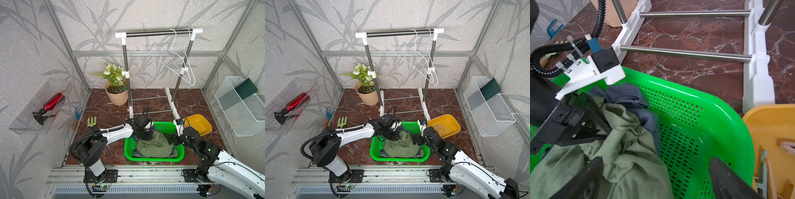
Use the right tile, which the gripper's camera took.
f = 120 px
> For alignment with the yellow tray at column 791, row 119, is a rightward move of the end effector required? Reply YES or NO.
YES.
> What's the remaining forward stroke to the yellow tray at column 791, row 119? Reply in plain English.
The approach depth from the fingertips to the yellow tray at column 791, row 119 is about 98 millimetres.
